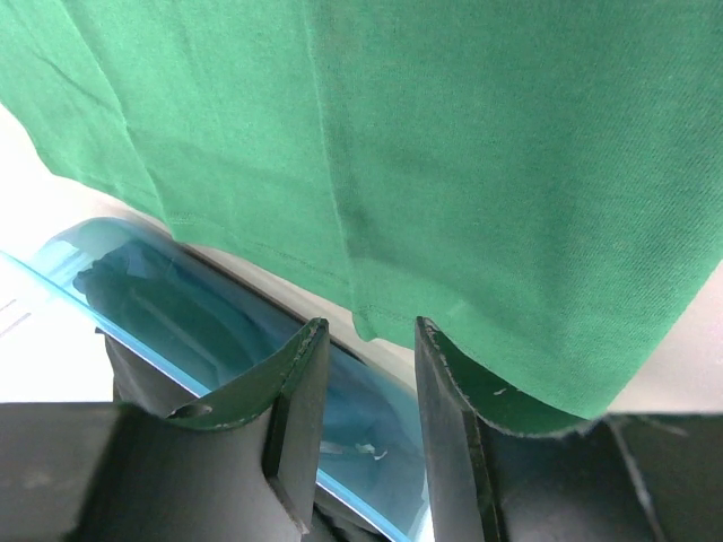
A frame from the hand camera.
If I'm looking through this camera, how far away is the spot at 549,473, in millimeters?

Estimated at 42 mm.

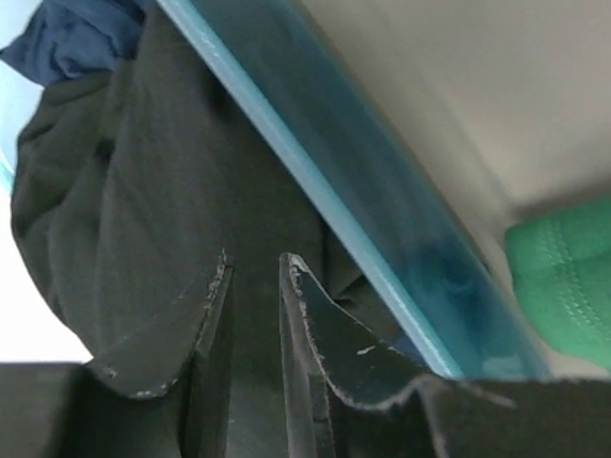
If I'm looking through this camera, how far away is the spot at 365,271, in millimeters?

Estimated at 166 mm.

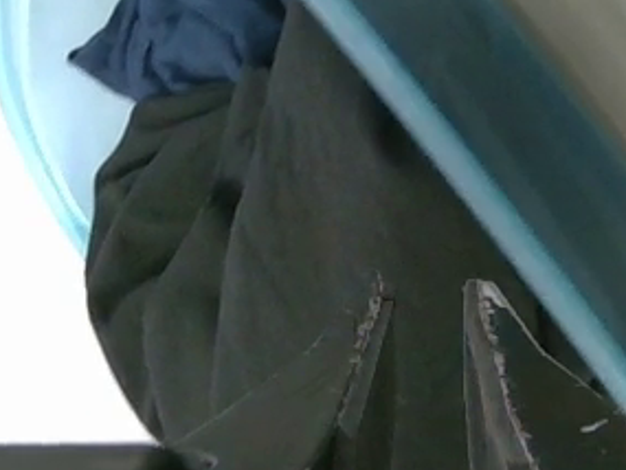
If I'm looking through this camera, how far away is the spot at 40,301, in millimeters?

Estimated at 388 mm.

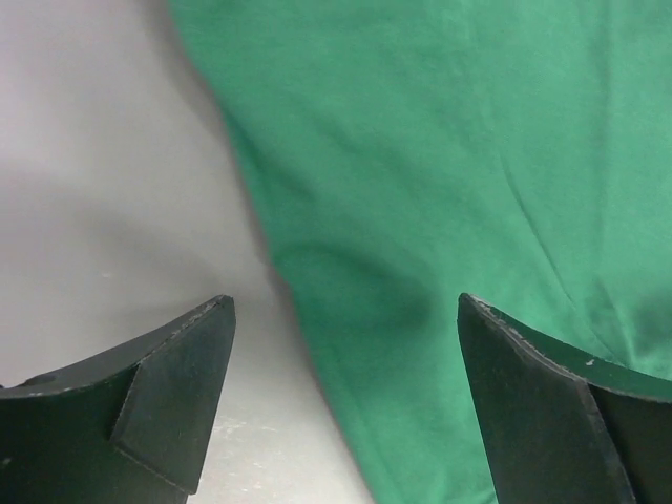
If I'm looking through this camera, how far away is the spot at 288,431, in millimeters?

Estimated at 160 mm.

